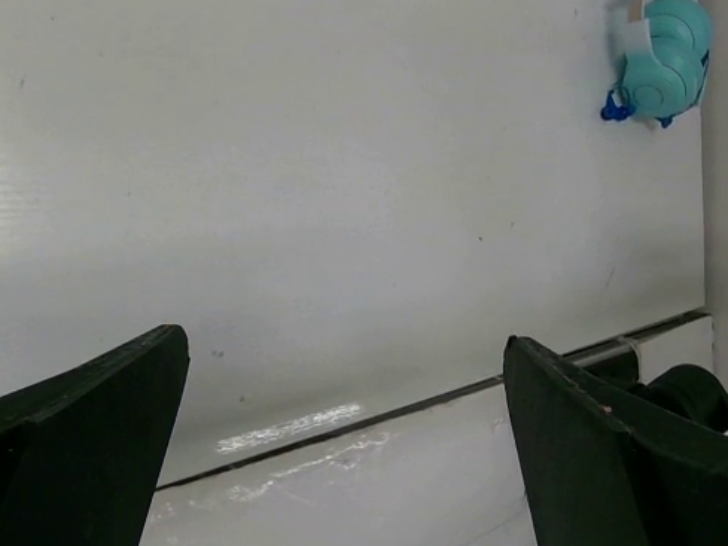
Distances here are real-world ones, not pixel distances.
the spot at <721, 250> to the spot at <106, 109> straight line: 79.3 cm
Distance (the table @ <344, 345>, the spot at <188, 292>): 13.8 cm
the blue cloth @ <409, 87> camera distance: no blue cloth in this image
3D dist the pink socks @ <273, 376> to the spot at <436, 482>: no pink socks visible
